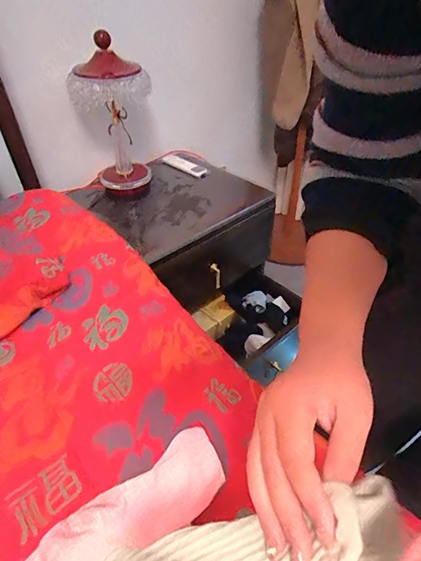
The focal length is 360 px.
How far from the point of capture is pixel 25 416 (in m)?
0.47

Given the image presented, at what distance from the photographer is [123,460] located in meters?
0.41

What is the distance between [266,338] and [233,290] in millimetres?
179

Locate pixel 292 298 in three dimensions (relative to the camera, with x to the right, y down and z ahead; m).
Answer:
(0.263, 0.057, 1.162)

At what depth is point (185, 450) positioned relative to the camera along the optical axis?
14.88 inches

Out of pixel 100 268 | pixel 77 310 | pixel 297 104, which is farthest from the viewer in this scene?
pixel 297 104

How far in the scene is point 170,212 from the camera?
95.1cm

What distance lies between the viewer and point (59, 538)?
33.0cm

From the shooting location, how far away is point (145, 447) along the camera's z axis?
1.371ft

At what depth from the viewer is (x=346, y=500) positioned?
20.2 cm

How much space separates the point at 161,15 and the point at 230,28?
0.33 metres

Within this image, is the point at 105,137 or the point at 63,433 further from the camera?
the point at 105,137

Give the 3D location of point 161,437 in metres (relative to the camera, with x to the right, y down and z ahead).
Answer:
(-0.058, 0.185, 0.426)

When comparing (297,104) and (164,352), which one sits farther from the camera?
(297,104)

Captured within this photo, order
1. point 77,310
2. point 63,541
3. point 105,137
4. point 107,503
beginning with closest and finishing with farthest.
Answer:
point 63,541
point 107,503
point 77,310
point 105,137

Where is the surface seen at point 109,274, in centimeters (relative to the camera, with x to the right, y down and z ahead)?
(-18.2, -1.1, 65.2)

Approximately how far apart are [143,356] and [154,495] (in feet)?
0.65

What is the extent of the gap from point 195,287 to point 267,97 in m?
0.89

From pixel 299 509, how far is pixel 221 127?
52.14 inches

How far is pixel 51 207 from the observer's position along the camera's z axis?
0.86 m

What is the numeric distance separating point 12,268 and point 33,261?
36 mm

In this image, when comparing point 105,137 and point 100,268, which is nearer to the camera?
point 100,268

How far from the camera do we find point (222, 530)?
0.22 meters
